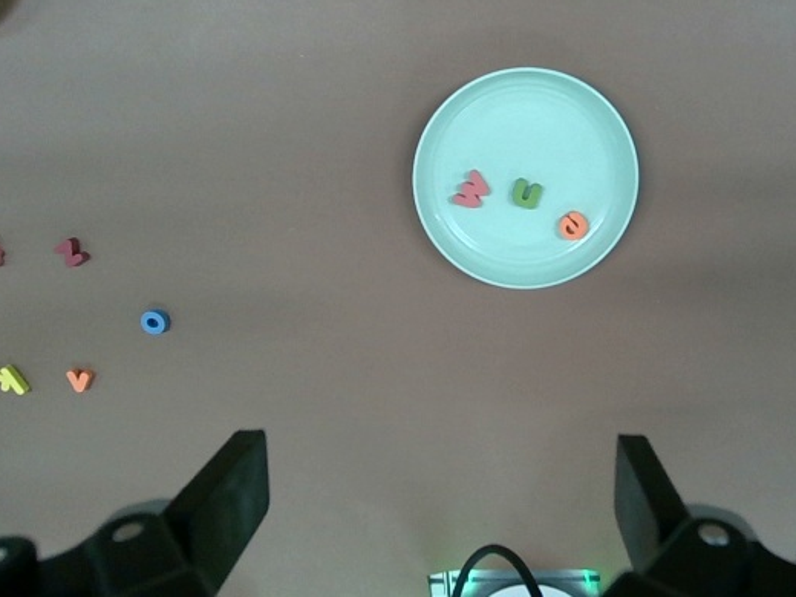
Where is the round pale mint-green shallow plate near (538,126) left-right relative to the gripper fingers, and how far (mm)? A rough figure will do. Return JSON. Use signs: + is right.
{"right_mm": 61}
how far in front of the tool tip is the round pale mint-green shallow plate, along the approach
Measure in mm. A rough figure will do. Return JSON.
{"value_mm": 379}
